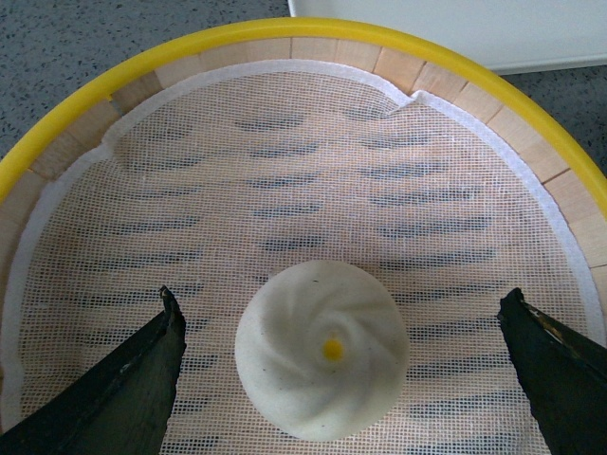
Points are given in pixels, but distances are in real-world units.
Q: distance between the spot at (384, 64) and the spot at (358, 29)? Answer: 1.7 centimetres
Q: distance between the spot at (52, 355) and the spot at (41, 104)? Answer: 13.6 centimetres
Q: distance between the spot at (402, 51) and the spot at (456, 186)? Answer: 5.8 centimetres
Which is further off, the spot at (52, 355) or the spot at (456, 186)? Answer: the spot at (456, 186)
distance camera the spot at (358, 29) Answer: 13.8 centimetres
